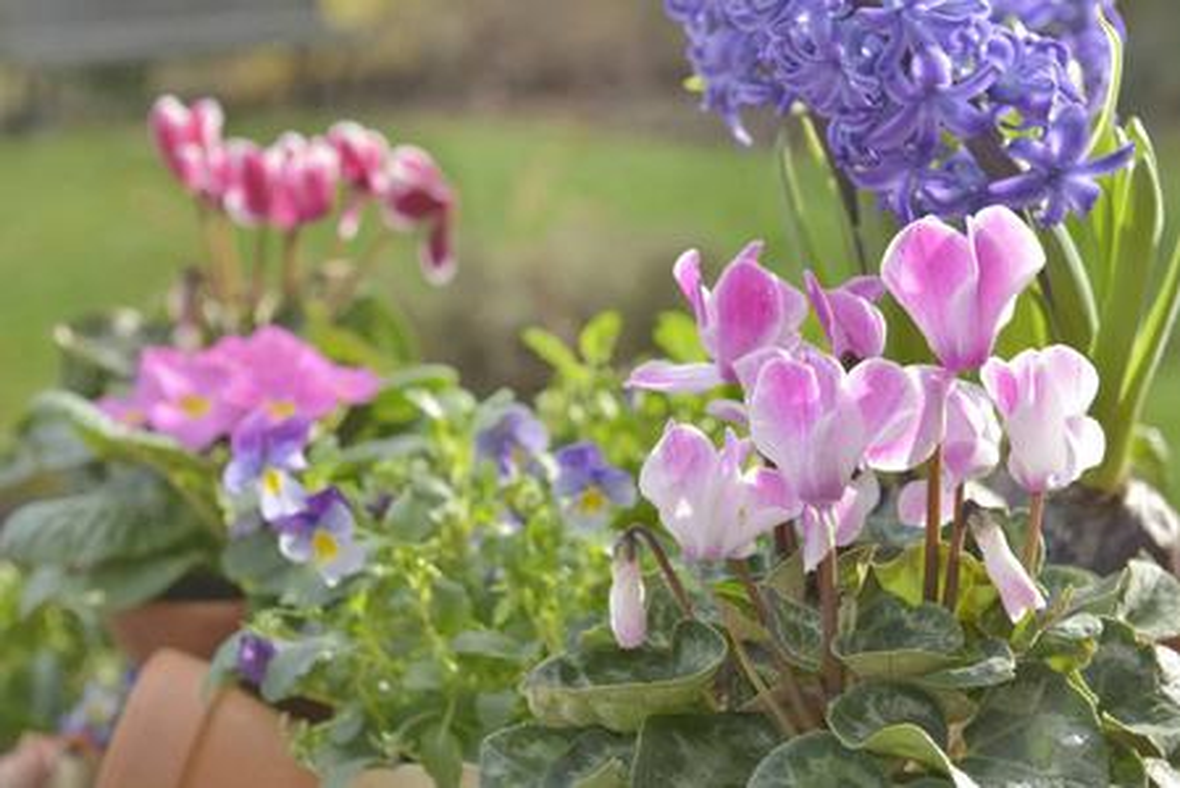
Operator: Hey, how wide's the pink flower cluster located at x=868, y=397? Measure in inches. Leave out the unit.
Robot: 4
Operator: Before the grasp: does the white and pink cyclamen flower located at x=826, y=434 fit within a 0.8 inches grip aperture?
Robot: No
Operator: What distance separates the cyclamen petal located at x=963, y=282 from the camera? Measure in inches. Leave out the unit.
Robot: 24
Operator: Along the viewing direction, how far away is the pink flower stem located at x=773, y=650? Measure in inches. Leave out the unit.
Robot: 26
